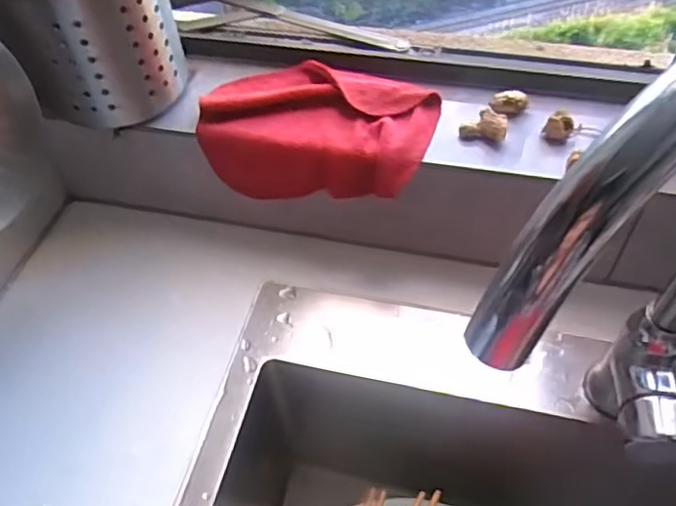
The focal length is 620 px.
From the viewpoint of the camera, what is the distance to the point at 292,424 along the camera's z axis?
0.764 metres

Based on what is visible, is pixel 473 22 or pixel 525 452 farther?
pixel 525 452

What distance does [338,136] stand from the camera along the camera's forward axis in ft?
1.658

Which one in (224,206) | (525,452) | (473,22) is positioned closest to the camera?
(224,206)

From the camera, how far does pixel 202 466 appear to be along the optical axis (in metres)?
0.449

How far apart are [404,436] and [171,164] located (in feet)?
1.502

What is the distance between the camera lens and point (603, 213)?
0.186 meters

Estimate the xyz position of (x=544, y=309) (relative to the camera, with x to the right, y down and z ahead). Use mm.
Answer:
(67, 18, 201)

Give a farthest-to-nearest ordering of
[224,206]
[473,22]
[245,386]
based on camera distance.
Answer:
[473,22] > [224,206] > [245,386]

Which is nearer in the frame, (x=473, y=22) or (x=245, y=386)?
(x=245, y=386)

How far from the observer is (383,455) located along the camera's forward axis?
79.2 centimetres

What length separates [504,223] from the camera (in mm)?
544

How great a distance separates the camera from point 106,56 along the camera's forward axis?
1.549 feet

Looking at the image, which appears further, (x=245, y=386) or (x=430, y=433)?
(x=430, y=433)

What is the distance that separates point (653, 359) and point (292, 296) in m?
0.283

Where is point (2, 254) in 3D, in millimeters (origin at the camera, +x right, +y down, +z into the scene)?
(-300, 1, 543)

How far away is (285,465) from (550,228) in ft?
1.730

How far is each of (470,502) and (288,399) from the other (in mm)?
270

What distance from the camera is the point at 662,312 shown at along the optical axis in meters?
0.388

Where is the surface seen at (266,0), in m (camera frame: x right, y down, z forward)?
(-0.075, -0.268, 0.652)

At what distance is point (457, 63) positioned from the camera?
0.578 meters

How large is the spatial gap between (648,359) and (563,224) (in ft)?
0.905

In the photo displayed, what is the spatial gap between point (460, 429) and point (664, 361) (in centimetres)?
40.4
